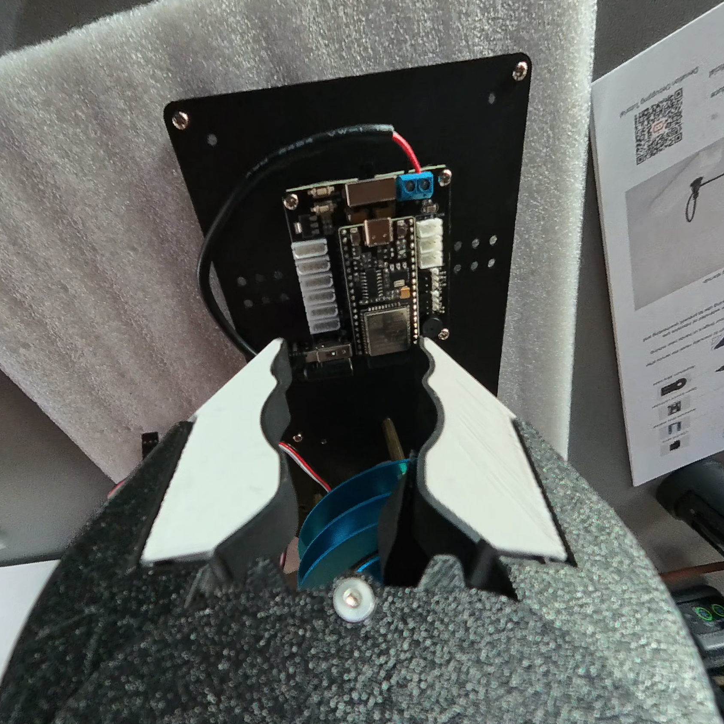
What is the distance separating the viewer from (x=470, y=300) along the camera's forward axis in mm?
169

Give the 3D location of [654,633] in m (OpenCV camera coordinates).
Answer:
(0.043, 0.040, 0.050)

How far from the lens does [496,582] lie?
60 millimetres

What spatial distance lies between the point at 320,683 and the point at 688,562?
50.4 centimetres

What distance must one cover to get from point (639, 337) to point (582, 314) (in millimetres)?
46

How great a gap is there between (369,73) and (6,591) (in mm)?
345

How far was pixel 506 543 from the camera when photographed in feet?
0.202

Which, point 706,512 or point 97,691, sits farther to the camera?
point 706,512

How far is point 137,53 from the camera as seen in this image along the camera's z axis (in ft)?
0.391

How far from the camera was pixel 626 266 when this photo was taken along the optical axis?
0.186 m

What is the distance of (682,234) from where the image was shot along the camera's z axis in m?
0.182

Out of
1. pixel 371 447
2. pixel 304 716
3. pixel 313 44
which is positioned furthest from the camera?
pixel 371 447

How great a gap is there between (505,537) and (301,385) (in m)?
0.131

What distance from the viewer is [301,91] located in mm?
123

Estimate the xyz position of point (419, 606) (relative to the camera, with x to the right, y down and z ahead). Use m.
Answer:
(0.008, 0.036, 0.049)

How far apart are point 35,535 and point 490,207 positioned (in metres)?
0.327

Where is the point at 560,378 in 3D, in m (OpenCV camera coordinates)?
(0.120, 0.011, 0.211)

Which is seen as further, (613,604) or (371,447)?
(371,447)

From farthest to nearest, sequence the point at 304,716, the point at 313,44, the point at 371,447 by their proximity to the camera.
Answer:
the point at 371,447 > the point at 313,44 > the point at 304,716

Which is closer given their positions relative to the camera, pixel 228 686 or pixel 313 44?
pixel 228 686

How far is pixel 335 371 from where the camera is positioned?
0.546ft

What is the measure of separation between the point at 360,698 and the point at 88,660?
3.8 centimetres

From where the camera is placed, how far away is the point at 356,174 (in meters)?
0.135
